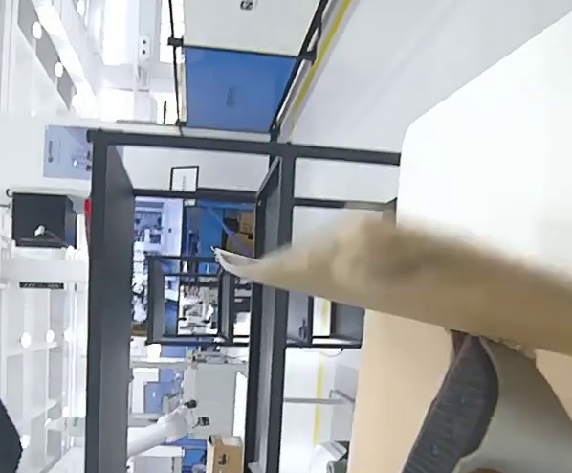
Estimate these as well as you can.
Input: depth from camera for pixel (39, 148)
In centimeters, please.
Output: Looks like 370.9 centimeters.
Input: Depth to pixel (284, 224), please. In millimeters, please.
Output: Looks like 854 millimeters.
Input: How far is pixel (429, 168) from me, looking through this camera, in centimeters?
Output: Roughly 63.0 centimeters.
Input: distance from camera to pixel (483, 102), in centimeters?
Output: Looks like 51.7 centimeters.
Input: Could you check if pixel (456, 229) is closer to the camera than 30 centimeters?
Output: no
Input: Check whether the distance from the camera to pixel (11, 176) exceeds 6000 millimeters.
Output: no
